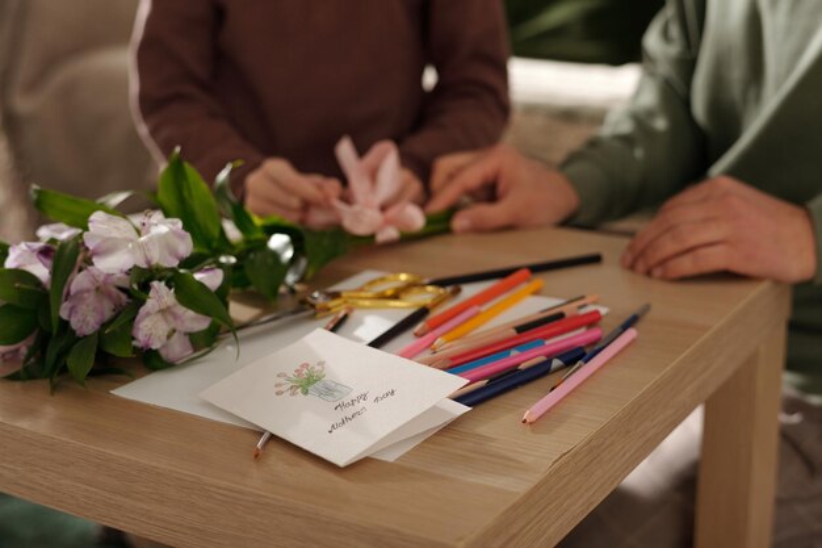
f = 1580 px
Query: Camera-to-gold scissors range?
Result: 1.30 m
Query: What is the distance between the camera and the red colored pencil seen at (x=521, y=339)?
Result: 1.18 m
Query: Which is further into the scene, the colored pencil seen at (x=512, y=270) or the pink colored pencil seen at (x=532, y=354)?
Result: The colored pencil
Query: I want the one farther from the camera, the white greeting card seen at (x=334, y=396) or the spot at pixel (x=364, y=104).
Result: The spot at pixel (x=364, y=104)
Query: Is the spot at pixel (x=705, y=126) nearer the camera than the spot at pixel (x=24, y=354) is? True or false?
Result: False
